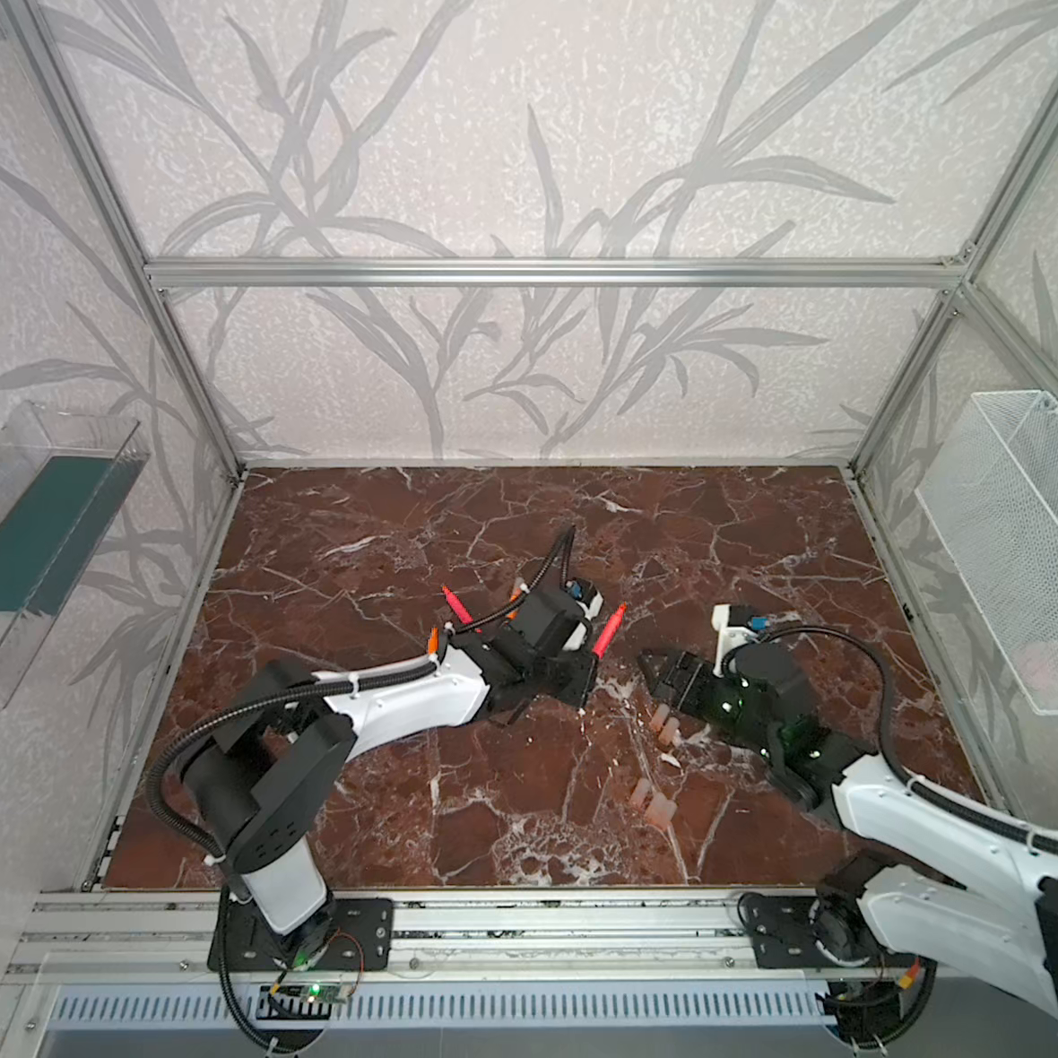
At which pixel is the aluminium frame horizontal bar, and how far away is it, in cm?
(159, 273), 95.4 cm
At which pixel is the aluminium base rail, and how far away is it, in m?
(370, 959), 0.732 m
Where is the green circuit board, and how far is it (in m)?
(288, 992), 0.720 m
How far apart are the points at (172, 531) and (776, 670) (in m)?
0.945
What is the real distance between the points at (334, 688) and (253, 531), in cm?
71.7
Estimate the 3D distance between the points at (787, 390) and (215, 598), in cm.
103.0
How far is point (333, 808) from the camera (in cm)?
84.7
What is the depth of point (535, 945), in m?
0.752
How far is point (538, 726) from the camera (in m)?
0.919
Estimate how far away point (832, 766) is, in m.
0.619
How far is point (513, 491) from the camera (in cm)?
120.0
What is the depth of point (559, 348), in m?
1.100
